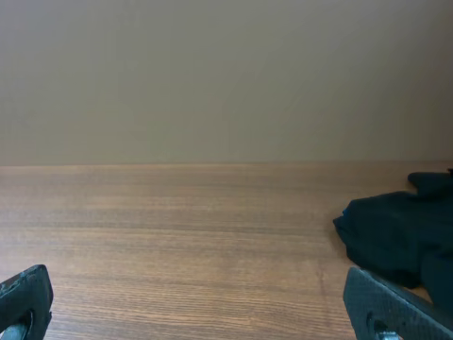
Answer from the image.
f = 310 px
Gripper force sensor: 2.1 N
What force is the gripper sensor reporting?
2.1 N
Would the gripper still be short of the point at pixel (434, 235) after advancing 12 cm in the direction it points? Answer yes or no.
Yes
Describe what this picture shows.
A crumpled dark cloth lies at the right of a brown wood-grain surface in front of a plain grayish wall, with the gripper's fingers at the bottom corners.
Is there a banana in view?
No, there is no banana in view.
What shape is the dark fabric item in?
An irregular, crumpled heap
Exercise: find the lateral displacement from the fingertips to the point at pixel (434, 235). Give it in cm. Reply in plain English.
The side offset from the fingertips to the point at pixel (434, 235) works out to 26 cm right.
